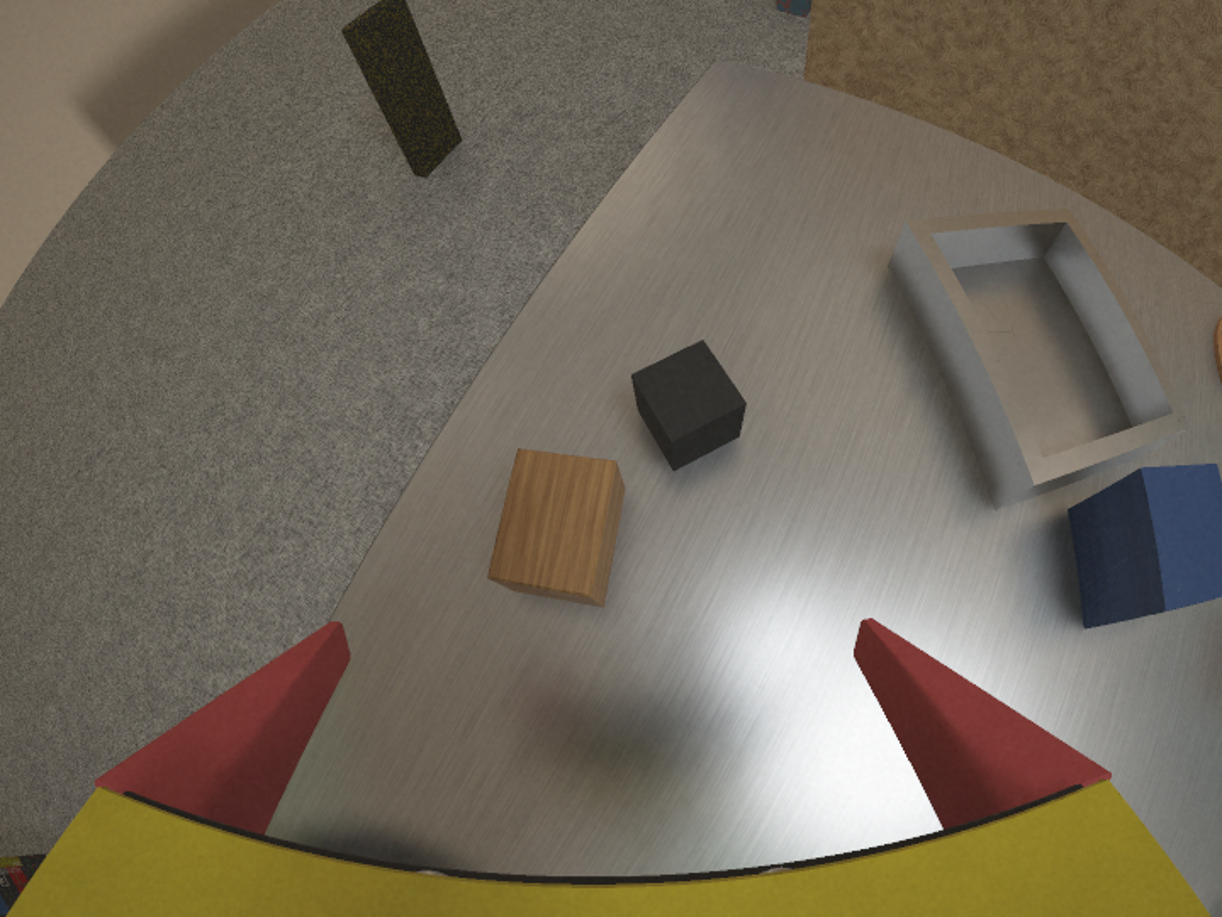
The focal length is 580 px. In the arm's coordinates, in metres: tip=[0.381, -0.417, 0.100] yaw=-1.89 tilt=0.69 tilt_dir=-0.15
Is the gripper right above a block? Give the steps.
Block: at (559, 527)
Spot straight below the gripper: (634, 658)
Offset right in the image ≈ -0.020 m
Offset up in the image ≈ 0.037 m
Image right, in the arm's axes = (cos(yaw), sin(yaw)) = (cos(-1.89), sin(-1.89)) = (-0.314, -0.949)
Image up, in the arm's axes = (-sin(yaw), cos(yaw)) = (0.949, -0.314)
Move = offset right · image right + offset up · image up = -0.020 · (-0.314, -0.949) + 0.037 · (0.949, -0.314) = (0.041, 0.007) m
New position = tip + move = (0.381, -0.417) + (0.041, 0.007) = (0.422, -0.410) m
Length of the move = √(0.041² + 0.007²) = 0.042 m
Lined up (within 0.02 m)? 0.042 ≥ 0.02, so no
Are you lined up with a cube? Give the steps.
Cube: at (688, 405)
Spot straight below the gripper: (634, 658)
Offset right in the image ≈ 0.019 m
Offset up in the image ≈ 0.075 m
Image right, in the arm's axes = (cos(yaw), sin(yaw)) = (cos(-1.89), sin(-1.89)) = (-0.314, -0.949)
Image up, in the arm's axes = (-sin(yaw), cos(yaw)) = (0.949, -0.314)
Move = offset right · image right + offset up · image up = 0.019 · (-0.314, -0.949) + 0.075 · (0.949, -0.314) = (0.065, -0.042) m
New position = tip + move = (0.381, -0.417) + (0.065, -0.042) = (0.446, -0.459) m
Length of the move = √(0.065² + (-0.042)²) = 0.077 m
Lined up (within 0.02 m)? 0.077 ≥ 0.02, so no
